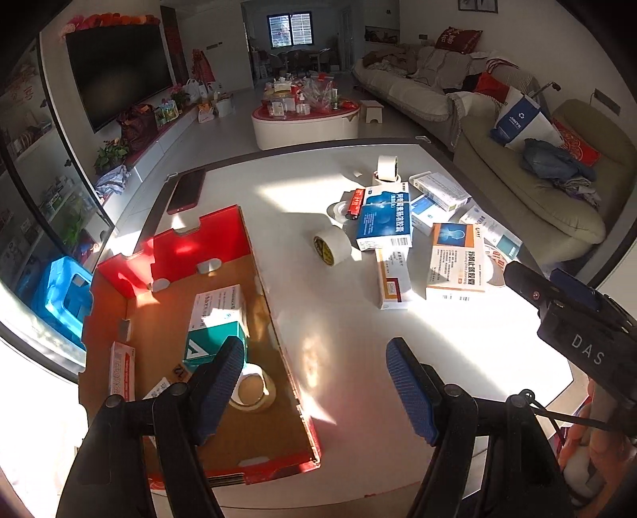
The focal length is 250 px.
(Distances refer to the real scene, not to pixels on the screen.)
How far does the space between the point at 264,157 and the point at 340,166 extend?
0.637ft

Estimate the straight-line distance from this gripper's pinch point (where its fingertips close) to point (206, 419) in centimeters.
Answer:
7.7

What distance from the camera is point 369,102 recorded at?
1.989 metres

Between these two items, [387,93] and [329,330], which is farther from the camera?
[387,93]

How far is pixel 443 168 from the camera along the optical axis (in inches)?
19.18

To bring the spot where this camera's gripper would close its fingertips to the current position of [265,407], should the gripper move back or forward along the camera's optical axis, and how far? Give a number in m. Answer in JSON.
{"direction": "forward", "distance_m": 0.083}

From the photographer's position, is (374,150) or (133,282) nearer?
(133,282)

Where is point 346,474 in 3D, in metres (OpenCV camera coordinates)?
(0.030, 0.194, 0.173)

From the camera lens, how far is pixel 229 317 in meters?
0.241

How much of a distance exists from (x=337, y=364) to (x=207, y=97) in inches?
154.50

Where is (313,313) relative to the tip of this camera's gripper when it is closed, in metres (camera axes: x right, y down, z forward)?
(-0.002, 0.012, 0.149)

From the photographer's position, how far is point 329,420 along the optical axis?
0.208 meters

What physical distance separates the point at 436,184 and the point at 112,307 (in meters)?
0.579

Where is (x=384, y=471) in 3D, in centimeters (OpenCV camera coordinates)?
(6.7, 19.3, 17.1)

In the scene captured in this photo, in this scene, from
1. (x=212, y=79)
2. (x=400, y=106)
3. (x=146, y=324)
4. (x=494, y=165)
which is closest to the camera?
(x=146, y=324)

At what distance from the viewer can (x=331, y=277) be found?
1.021 ft

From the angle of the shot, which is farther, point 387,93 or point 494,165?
point 387,93

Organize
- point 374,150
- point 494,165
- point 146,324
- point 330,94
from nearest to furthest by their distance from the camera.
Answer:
point 146,324 → point 374,150 → point 494,165 → point 330,94

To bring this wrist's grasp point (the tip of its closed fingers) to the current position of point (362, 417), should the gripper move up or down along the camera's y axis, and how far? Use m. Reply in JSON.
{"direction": "down", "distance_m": 0.108}

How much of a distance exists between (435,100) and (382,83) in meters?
1.106

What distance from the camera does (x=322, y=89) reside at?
1198 millimetres

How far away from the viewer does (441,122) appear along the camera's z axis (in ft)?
4.542

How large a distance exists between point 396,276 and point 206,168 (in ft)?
1.737

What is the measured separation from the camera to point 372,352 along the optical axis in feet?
0.821

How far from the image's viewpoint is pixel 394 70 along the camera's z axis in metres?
2.168

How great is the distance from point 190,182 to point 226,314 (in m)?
0.417

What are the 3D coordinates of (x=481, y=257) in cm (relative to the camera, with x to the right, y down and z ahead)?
(21.6, -2.1, 26.5)
